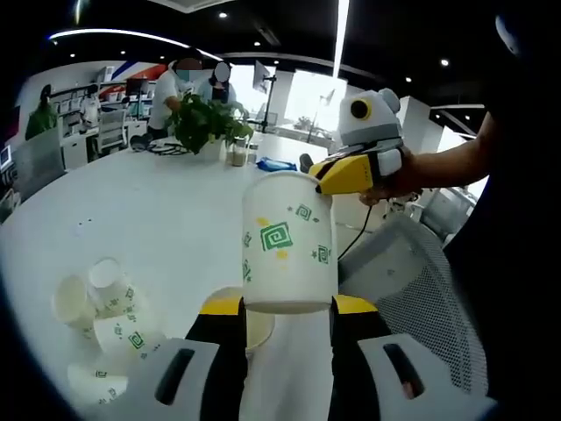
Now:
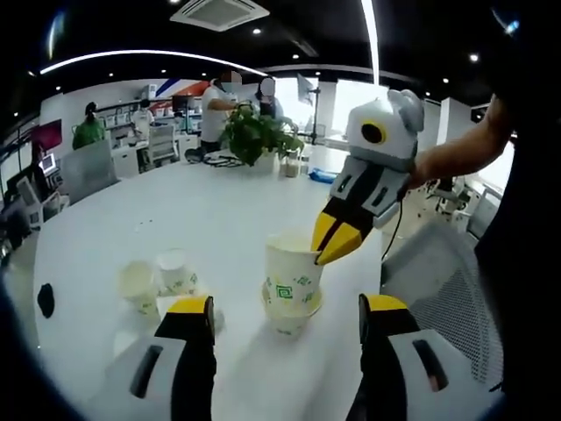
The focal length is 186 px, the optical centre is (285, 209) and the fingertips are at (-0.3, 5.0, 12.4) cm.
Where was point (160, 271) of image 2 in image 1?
[94, 288]
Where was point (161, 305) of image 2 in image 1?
[99, 329]
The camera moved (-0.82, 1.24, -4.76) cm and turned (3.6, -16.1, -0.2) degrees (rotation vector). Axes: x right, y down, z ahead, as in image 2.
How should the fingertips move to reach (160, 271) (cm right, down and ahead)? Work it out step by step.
Same point in image 1: (94, 288)
Lens distortion: too large to triangulate
Depth ~ 20.9 cm
Right of the camera ~ -17.7 cm
Down from the camera ~ 8.7 cm
Offset = (right, down, depth) - fingertips = (-17.7, 8.7, 20.9) - (-0.3, 5.0, 12.4) = (-17.4, 3.7, 8.5) cm
Between the fingers? no
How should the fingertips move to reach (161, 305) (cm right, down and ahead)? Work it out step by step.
Same point in image 1: (99, 329)
Lens distortion: too large to triangulate
Depth ~ 17.2 cm
Right of the camera ~ -15.5 cm
Down from the camera ~ 12.1 cm
Offset = (right, down, depth) - fingertips = (-15.5, 12.1, 17.2) - (-0.3, 5.0, 12.4) = (-15.2, 7.1, 4.8) cm
Between the fingers? no
